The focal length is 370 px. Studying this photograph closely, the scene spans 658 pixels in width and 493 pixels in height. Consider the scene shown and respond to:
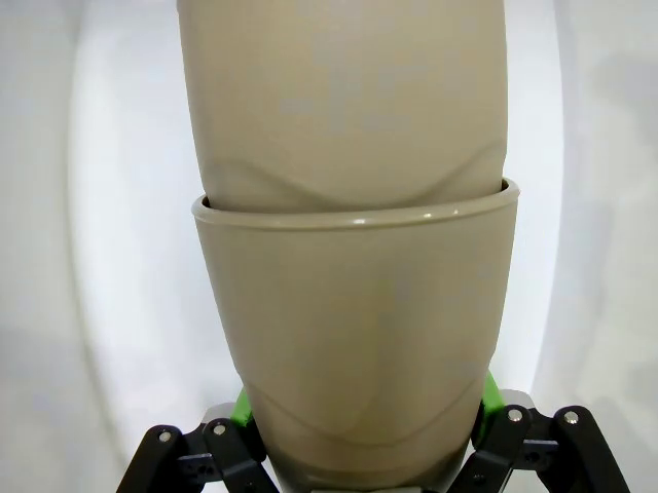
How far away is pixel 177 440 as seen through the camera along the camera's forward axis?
0.290 feet

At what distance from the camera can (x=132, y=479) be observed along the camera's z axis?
2.83 inches

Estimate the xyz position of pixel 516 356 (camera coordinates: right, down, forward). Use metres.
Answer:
(0.134, 0.075, 0.237)

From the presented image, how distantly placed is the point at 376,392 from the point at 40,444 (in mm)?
360

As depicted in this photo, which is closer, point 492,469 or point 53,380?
point 492,469

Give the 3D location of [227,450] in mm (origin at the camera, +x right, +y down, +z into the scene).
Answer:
(-27, 53, 88)

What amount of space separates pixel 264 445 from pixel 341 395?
41 millimetres

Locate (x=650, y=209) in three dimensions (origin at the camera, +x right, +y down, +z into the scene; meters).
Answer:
(0.205, -0.028, 0.173)

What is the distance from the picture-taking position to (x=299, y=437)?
0.278ft

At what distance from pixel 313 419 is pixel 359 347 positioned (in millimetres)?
25

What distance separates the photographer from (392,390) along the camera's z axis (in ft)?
0.246

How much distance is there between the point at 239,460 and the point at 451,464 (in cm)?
6.4

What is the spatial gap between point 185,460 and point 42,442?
0.298m

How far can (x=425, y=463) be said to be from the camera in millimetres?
89

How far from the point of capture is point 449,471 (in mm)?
99

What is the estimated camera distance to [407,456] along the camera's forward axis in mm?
85

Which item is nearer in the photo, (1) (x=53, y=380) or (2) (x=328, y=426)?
(2) (x=328, y=426)

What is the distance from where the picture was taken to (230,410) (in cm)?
10.7

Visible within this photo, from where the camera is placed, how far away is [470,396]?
0.087 m
